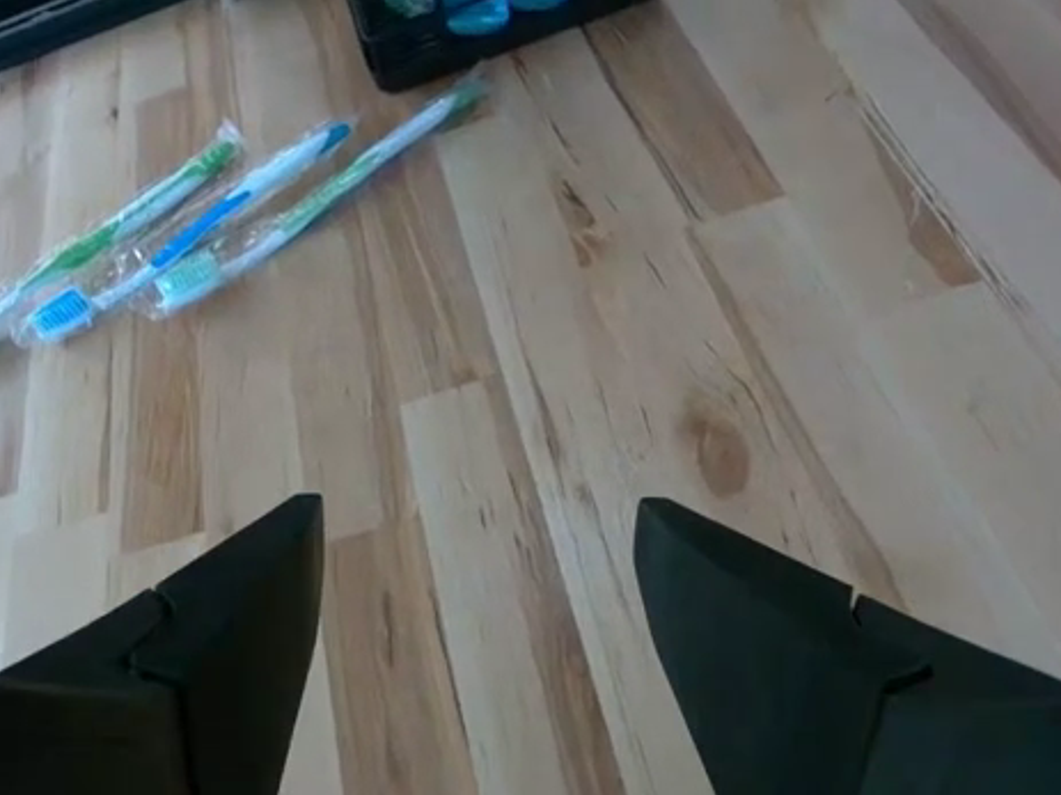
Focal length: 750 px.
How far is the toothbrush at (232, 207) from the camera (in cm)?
36.7
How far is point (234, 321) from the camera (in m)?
0.346
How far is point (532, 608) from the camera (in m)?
0.252
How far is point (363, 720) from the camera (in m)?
0.249
